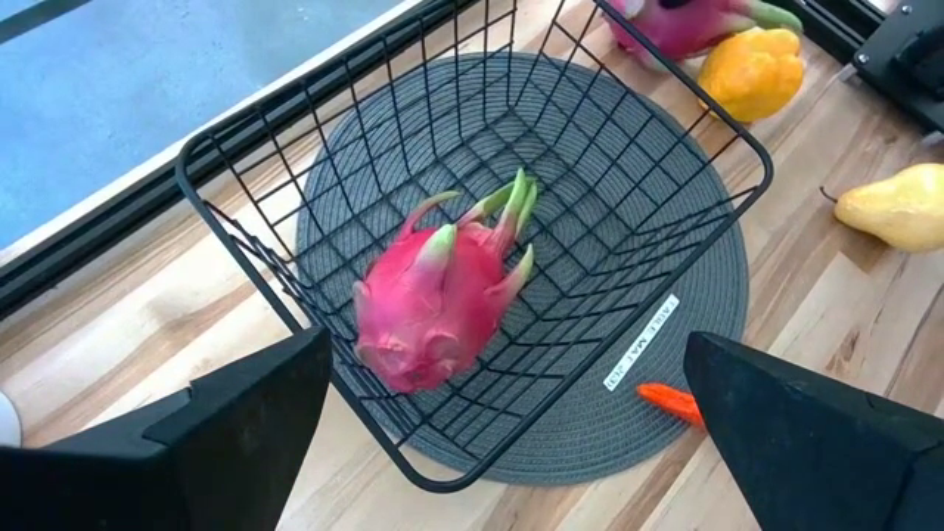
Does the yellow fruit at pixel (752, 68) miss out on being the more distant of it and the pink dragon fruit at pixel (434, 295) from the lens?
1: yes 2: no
2: no
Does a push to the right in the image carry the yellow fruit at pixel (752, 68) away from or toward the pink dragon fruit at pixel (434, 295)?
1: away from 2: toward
1: away from
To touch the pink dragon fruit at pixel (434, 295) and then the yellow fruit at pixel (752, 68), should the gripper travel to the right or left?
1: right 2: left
1: right
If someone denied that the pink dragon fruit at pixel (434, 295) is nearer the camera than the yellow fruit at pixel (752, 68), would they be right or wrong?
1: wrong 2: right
1: wrong
